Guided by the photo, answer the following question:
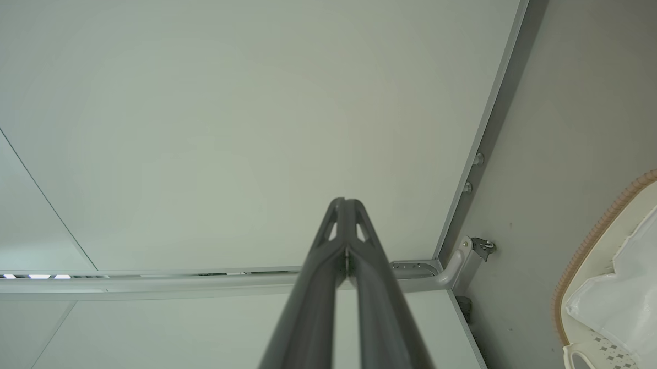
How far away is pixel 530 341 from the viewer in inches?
21.60

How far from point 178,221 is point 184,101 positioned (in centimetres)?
33.4

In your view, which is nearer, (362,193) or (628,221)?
(628,221)

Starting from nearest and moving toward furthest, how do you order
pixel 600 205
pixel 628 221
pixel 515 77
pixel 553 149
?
pixel 628 221, pixel 600 205, pixel 553 149, pixel 515 77

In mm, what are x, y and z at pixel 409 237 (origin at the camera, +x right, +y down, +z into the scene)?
(252, 166, 826)

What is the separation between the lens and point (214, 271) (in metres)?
0.840

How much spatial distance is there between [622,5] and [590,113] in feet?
0.526

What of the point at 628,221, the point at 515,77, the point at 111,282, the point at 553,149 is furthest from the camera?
the point at 111,282

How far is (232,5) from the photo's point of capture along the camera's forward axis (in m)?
0.477

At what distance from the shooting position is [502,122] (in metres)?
0.638

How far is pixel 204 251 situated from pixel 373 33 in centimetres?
71.5

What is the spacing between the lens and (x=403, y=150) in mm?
655

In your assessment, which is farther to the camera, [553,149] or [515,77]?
[515,77]

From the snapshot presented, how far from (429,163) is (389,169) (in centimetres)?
10.3

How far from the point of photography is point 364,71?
1.804 ft

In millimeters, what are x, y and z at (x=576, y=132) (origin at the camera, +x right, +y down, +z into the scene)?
(434, -91, 442)

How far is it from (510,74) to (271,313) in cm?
82.8

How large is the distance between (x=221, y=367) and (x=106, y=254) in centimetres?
47.5

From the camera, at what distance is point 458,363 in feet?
2.009

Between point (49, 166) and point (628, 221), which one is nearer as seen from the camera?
point (628, 221)

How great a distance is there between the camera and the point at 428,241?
84.3cm

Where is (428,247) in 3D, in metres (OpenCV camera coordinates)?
(0.325, 0.205, 0.858)

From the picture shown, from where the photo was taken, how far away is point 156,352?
61.4 centimetres
